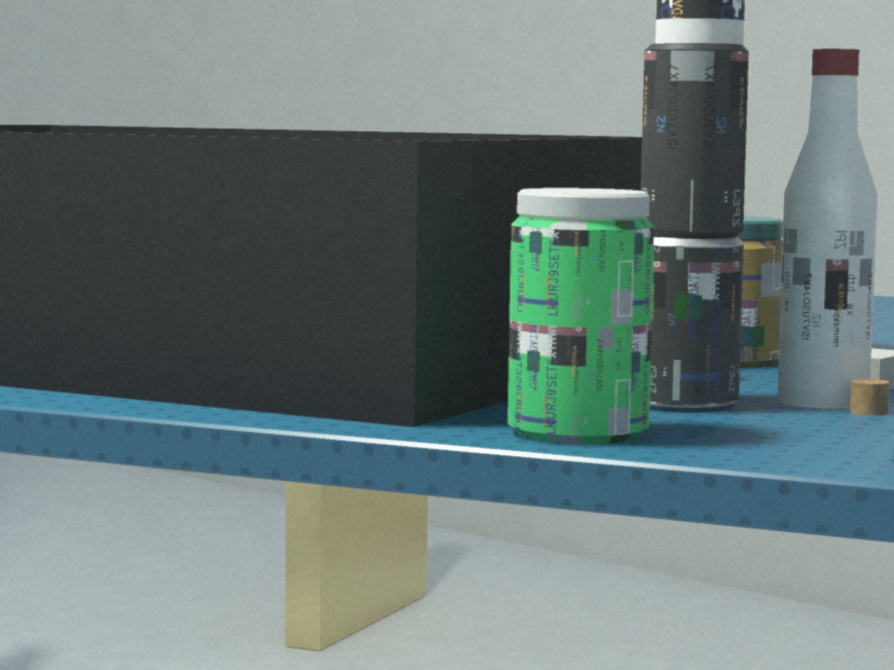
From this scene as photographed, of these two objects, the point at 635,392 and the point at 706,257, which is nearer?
the point at 635,392

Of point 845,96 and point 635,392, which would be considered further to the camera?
point 845,96

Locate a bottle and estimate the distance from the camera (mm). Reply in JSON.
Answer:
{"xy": [828, 247], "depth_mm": 1262}

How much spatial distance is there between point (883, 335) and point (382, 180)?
681mm

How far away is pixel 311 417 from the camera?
3.961 ft

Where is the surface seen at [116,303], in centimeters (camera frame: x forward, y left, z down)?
(126.9, 21.3, -2.0)

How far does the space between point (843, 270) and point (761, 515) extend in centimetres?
27.6

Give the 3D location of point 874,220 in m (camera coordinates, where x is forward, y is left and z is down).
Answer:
(1.275, -0.277, -0.074)

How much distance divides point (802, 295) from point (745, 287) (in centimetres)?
18.2

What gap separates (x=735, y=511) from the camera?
41.18 inches

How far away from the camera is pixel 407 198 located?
1.162m

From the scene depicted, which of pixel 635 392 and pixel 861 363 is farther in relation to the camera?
pixel 861 363

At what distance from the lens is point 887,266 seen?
3772 millimetres

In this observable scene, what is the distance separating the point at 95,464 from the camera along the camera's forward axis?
5356mm

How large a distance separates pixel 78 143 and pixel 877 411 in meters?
0.539

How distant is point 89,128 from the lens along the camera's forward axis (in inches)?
69.09

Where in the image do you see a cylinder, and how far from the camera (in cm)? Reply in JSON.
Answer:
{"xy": [869, 396], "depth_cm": 124.5}

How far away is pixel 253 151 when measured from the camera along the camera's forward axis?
120.9 cm

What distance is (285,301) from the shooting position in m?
1.209
